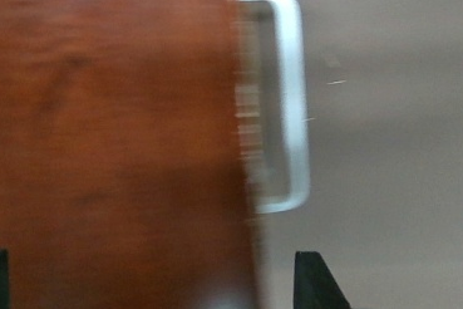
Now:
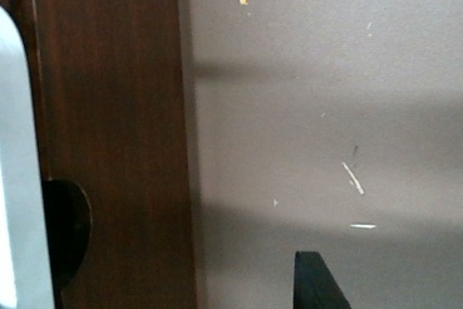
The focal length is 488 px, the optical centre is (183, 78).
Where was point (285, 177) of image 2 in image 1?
[298, 63]
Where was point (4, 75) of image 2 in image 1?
[289, 11]
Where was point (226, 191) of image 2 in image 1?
[266, 76]
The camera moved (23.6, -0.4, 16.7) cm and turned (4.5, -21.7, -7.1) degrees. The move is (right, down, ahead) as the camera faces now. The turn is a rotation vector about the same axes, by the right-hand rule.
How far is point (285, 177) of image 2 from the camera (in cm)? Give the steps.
Same point in image 1: (298, 63)
Lens distortion: small
Corrected for the turn = (298, 63) rotated by (-4.5, 21.7, 7.1) degrees = (523, 133)
Disparity in x = 523 - 285 = 238 px
Pixels from centre = 523 - 183 = 340 px
Depth = (focal length × move right - pixels from centre × move ahead) / disparity = (488 × 23.6 - 340 × 16.7) / 238 = (11516.8 - 5678) / 238 = 5838.8 / 238 = 24.5 cm
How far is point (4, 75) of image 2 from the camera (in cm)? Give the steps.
Same point in image 1: (289, 11)
Lens distortion: small
Corrected for the turn = (289, 11) rotated by (-4.5, 21.7, 7.1) degrees = (516, 70)
Disparity in x = 516 - 4 = 512 px
Pixels from centre = 516 - 183 = 333 px
Depth = (focal length × move right - pixels from centre × move ahead) / disparity = (488 × 23.6 - 333 × 16.7) / 512 = (11516.8 - 5561.1) / 512 = 5955.7 / 512 = 11.6 cm
